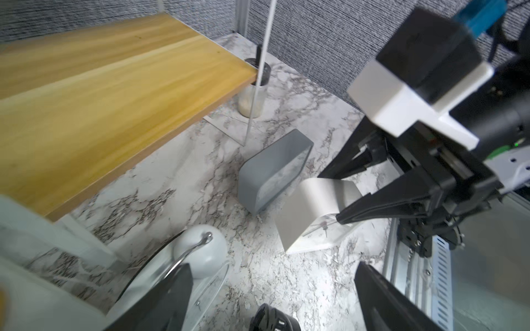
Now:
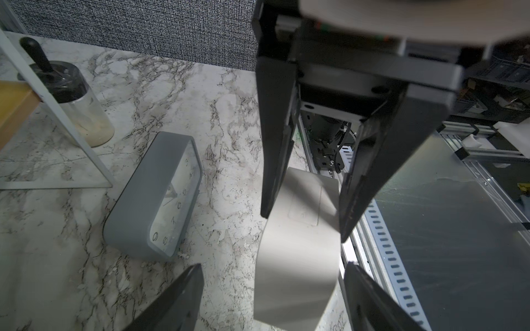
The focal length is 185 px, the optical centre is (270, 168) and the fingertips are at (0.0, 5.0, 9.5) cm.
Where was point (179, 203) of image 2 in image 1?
[277, 182]
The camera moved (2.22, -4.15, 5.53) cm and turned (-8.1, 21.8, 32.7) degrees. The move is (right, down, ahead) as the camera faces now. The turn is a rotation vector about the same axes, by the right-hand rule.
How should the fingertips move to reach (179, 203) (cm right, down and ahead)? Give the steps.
In image 1: (277, 182)
Lens distortion: small
Without the rotation = (277, 182) rotated by (8.1, -21.8, -32.7) degrees = (207, 171)
Disparity in y = 171 - 203 = -32 px
Pixels from centre = 171 - 168 = 3 px
Depth = (focal length · move down - pixels from centre · move ahead) / disparity = (185 · (-4.15) - 3 · 5.53) / (-32) = (-767.75 - 16.59) / (-32) = -784.34 / (-32) = 24.5 cm
Right of the camera ≈ -12.1 cm
Down from the camera ≈ 4.3 cm
From the fingertips = (right, down, depth) - fingertips = (-12.1, 4.3, 24.5) - (0.0, 5.0, 9.5) = (-12.1, -0.7, 15.0) cm
Is that point where the fingertips would close? no
